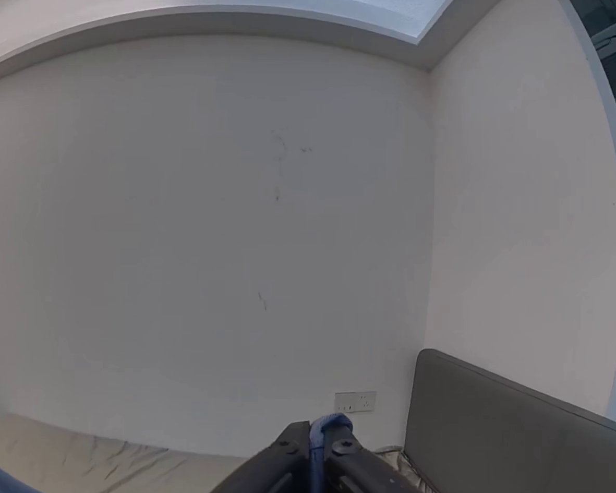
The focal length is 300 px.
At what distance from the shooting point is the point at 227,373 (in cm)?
102.7

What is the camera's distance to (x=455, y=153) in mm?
1099

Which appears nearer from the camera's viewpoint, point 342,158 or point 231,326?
point 231,326

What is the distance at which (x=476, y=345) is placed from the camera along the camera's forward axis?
32.67 inches

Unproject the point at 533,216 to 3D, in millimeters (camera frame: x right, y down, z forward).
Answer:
(624, -111, 675)

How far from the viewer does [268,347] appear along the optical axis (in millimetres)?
1063

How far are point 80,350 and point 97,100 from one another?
111.2cm

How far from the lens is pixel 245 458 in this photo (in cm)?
97.5

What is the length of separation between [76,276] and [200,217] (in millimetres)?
587

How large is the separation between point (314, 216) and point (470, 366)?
0.780 m

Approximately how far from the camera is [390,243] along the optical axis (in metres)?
1.184

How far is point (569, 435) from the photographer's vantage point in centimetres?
35.7

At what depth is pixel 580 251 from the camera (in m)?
0.502

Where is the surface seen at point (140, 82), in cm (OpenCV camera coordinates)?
(-76.6, -78.6, 111.7)

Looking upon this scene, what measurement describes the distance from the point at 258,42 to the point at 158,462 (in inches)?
73.28

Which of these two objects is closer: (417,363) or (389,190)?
(417,363)

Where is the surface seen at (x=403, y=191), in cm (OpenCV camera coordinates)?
(40.5, -24.3, 122.2)

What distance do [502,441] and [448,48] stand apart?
5.238 feet

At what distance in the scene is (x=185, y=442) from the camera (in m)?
0.958

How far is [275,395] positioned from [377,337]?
1.556 feet

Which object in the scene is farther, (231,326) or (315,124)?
(315,124)
